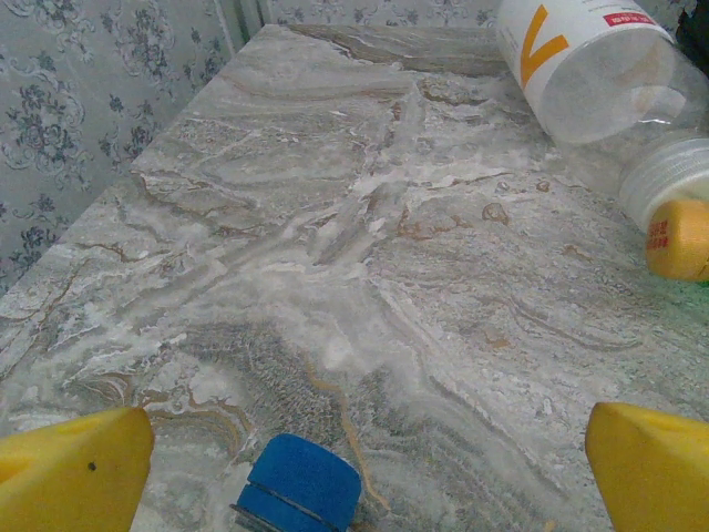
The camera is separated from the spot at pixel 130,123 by 336 mm.
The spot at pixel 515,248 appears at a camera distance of 207 mm.
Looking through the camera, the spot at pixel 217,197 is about 255 mm away.
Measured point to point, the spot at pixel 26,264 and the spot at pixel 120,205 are 77 mm apart.
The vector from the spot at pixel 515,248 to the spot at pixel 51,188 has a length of 291 mm.
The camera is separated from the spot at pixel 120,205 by 260 mm.
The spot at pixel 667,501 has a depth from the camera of 69 mm.
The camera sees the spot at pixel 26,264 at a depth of 273 mm.
